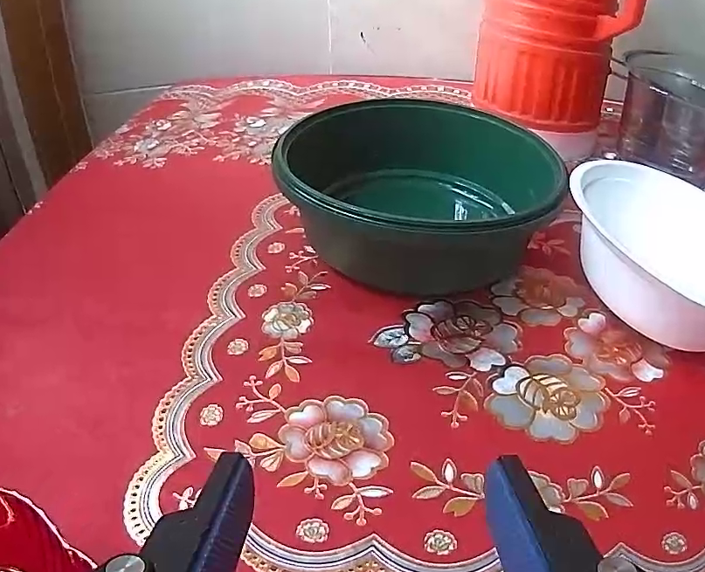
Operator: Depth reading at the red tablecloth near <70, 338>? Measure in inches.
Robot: 11.0 inches.
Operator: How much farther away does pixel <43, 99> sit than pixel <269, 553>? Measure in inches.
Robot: 17.0 inches.
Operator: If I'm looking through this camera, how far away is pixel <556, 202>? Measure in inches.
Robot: 10.5 inches.
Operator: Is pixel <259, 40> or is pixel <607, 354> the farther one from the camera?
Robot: Pixel <259, 40>.
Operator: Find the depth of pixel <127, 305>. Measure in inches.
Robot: 11.8 inches.
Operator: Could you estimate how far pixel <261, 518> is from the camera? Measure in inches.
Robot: 7.7 inches.
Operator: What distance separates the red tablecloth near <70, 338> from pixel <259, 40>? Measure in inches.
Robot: 19.0 inches.
